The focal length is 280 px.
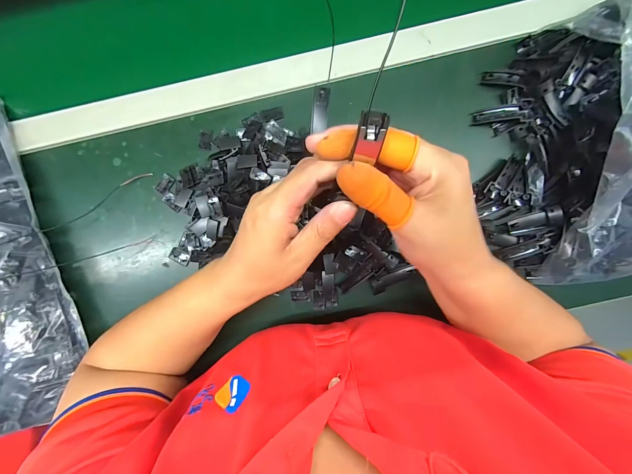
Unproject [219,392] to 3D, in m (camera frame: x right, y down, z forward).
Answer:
(-0.075, 0.120, 0.214)

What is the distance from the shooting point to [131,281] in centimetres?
36.1

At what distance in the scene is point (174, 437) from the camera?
0.182m

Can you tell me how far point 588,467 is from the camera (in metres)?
0.140

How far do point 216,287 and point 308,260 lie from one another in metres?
0.079

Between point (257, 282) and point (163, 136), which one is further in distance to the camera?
point (163, 136)

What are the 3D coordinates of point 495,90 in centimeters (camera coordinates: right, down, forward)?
(22.2, -18.1, 34.3)

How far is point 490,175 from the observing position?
1.095 feet

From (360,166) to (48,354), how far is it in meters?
0.408

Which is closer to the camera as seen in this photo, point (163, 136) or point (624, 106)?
point (624, 106)

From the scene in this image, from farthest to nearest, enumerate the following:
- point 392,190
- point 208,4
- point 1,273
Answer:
point 208,4
point 1,273
point 392,190

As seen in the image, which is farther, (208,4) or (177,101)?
(208,4)

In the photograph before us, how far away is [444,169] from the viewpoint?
16.1cm

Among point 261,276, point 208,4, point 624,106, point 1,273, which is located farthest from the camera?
point 208,4

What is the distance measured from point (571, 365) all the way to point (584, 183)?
0.228 metres

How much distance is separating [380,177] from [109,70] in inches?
19.75

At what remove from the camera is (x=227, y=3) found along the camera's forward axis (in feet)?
1.345

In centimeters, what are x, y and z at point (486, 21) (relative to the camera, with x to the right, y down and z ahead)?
(20.7, -26.3, 33.8)

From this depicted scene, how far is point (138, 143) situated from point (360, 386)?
376mm

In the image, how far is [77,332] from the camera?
334mm

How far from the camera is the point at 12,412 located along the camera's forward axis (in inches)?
11.76

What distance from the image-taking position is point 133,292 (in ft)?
1.193

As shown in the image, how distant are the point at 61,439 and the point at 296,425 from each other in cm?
17.1
